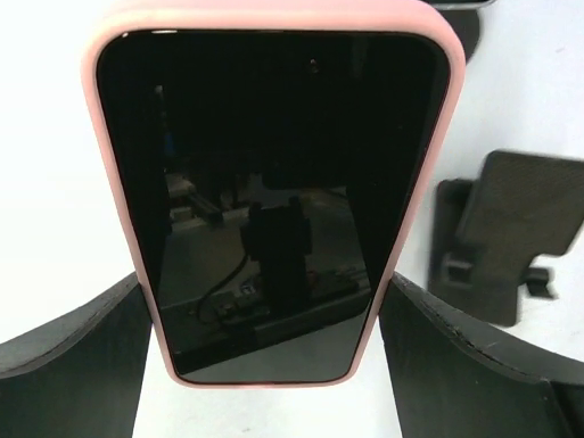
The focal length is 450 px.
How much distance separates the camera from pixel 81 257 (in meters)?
0.39

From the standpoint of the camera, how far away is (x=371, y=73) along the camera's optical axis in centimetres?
8.9

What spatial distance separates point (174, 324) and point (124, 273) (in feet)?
0.86

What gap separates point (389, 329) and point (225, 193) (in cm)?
6.6

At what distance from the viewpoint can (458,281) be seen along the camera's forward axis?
0.35 m

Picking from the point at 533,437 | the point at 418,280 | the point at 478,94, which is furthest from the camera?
the point at 478,94

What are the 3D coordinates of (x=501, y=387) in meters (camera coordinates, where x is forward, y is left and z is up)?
(0.070, -0.033, -0.026)

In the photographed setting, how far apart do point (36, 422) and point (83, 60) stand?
0.212ft

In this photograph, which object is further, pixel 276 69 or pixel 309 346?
pixel 309 346

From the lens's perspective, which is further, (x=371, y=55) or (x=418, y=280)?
(x=418, y=280)

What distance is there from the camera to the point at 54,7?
0.47 metres

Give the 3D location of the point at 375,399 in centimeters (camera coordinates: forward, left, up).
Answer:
(34.3, -6.4, -14.0)

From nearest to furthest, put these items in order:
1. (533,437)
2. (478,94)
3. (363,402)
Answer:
(533,437), (363,402), (478,94)

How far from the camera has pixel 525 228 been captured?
0.28 meters

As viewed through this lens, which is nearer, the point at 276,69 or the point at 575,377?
the point at 575,377

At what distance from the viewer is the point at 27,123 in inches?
16.86

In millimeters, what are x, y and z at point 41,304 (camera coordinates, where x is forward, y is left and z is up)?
(378, 221, -75)

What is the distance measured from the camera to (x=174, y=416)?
1.139 ft

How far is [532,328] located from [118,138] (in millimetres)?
356

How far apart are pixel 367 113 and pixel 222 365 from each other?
0.11m

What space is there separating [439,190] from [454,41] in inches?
12.15

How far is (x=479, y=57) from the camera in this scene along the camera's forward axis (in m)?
0.42

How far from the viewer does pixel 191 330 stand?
14.7cm
